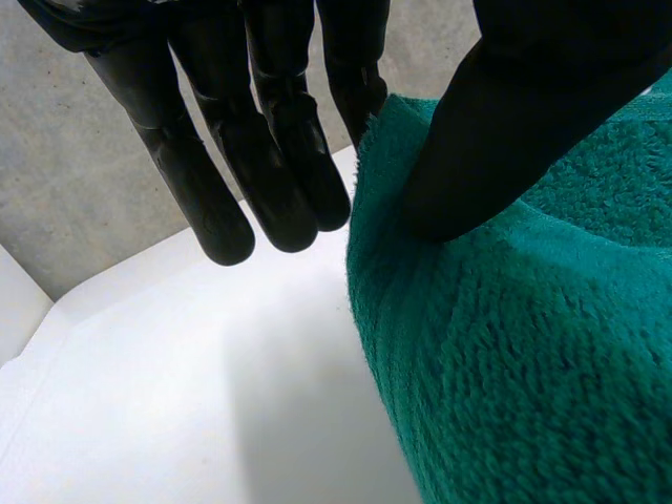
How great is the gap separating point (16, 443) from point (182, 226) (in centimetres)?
36.0

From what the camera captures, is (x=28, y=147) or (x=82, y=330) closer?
(x=82, y=330)

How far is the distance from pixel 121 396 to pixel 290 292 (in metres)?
0.137

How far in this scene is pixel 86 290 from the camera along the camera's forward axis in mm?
543

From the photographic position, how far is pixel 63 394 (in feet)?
1.050

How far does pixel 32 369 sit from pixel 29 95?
0.330 meters

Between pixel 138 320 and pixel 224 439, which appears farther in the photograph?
pixel 138 320

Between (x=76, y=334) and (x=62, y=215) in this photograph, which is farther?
(x=62, y=215)

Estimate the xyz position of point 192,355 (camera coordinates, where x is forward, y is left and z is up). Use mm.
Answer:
(291, 102, -71)

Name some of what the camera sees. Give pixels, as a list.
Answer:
- towel (525, 347)

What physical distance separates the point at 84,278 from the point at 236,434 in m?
0.491

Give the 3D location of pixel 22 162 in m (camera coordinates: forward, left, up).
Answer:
(0.515, 0.396, 0.118)

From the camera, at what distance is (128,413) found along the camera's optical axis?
263 mm

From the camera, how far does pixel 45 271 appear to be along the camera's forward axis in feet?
1.861

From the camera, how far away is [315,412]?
20.1 cm

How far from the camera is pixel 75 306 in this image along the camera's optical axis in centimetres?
50.3

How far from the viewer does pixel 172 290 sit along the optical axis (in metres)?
0.411

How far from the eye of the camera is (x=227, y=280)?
378mm
